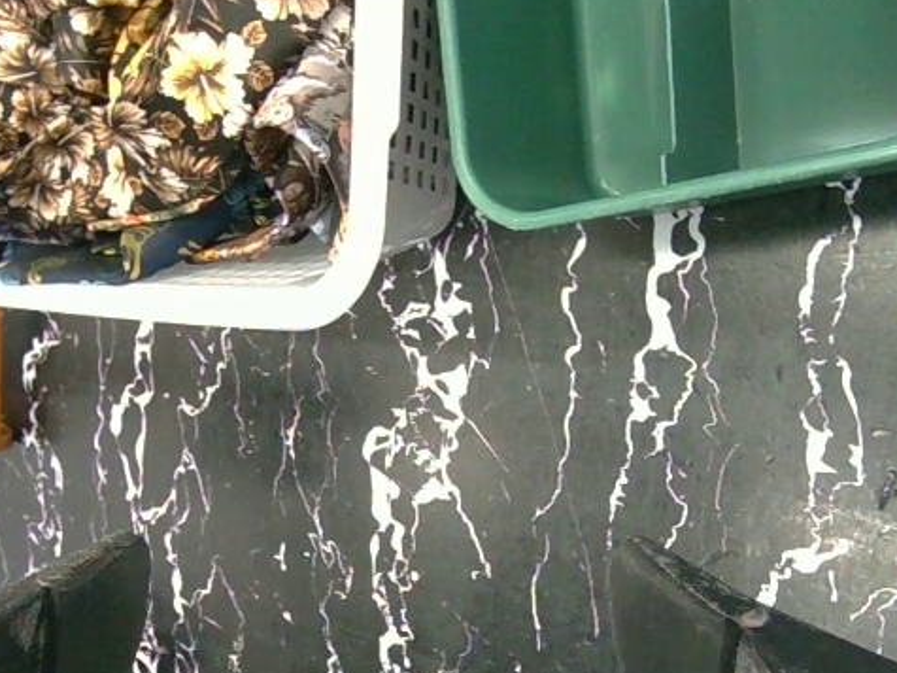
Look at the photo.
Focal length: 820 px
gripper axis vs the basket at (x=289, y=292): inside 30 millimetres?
No.
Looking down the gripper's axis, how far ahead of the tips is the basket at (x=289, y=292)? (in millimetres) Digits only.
141
